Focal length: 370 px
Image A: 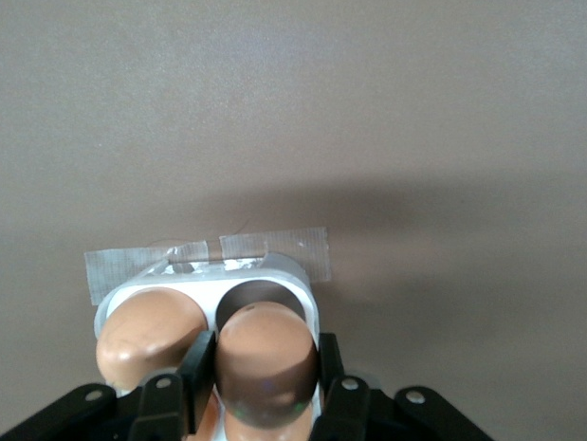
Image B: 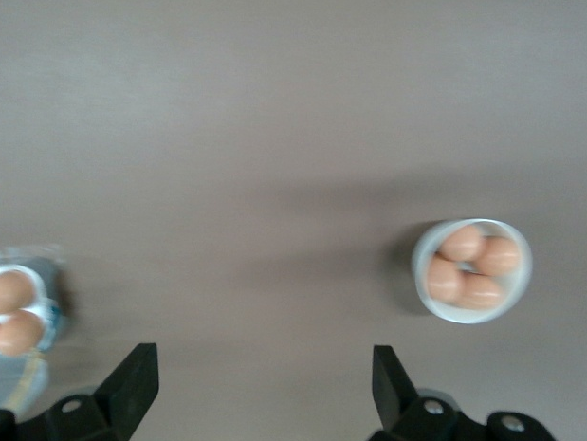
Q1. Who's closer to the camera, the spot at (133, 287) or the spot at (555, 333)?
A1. spot at (133, 287)

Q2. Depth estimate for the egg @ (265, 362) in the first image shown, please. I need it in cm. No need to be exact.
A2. 13

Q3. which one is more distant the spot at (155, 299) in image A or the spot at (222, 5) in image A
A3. spot at (222, 5) in image A

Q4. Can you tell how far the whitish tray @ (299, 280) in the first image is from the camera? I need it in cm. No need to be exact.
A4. 17

